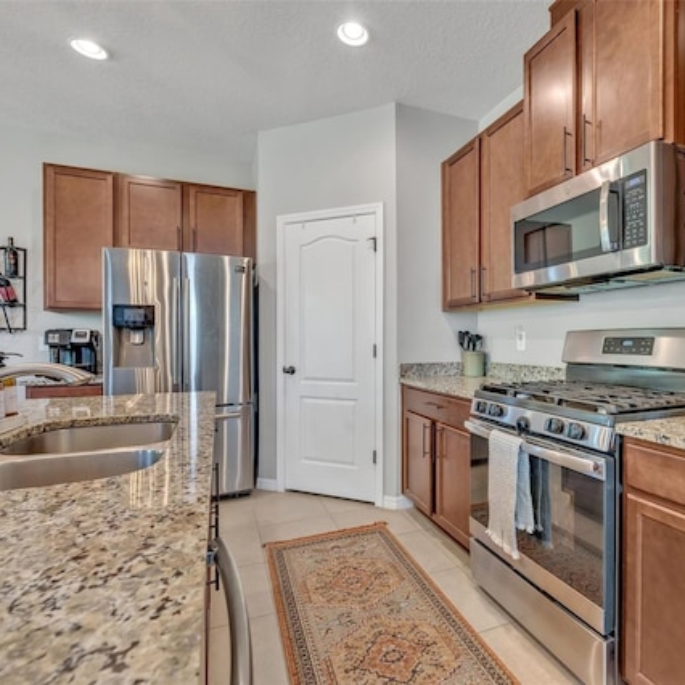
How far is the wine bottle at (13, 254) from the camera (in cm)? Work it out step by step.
Endpoints: (12, 237), (13, 277)
Real span ≈ 31.3 cm
Apparent span = √((13 − 12)² + (277 − 237)²) = 40 px
Focal length ≈ 470 px
Distance from the camera = focal length × real span ÷ apparent span = 470 × 31.3 ÷ 40 = 367.8 cm
